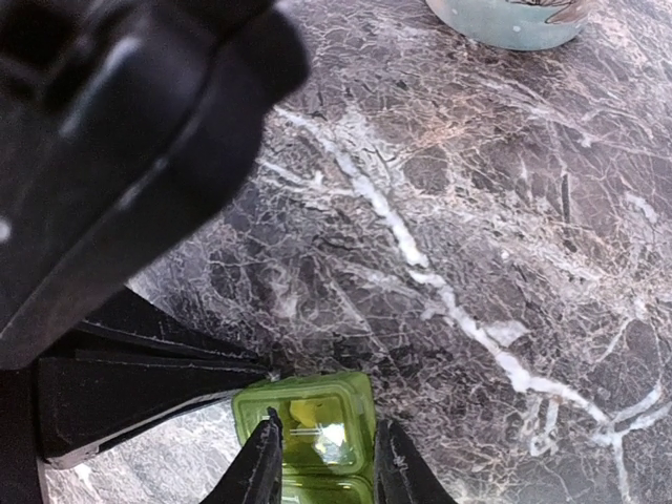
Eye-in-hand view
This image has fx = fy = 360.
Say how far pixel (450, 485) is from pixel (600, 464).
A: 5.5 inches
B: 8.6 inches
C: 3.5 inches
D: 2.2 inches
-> D: 2.2 inches
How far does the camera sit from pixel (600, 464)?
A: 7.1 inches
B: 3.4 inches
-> B: 3.4 inches
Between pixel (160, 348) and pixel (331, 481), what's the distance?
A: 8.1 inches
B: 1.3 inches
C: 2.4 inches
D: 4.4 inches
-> C: 2.4 inches
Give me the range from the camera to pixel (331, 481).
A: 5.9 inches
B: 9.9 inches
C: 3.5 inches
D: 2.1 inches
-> C: 3.5 inches
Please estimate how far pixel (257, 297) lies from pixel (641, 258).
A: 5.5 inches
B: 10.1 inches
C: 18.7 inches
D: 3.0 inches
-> A: 5.5 inches
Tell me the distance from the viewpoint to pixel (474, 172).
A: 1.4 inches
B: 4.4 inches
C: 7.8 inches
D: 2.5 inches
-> B: 4.4 inches
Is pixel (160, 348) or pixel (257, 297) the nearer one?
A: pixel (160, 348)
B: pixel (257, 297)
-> A: pixel (160, 348)
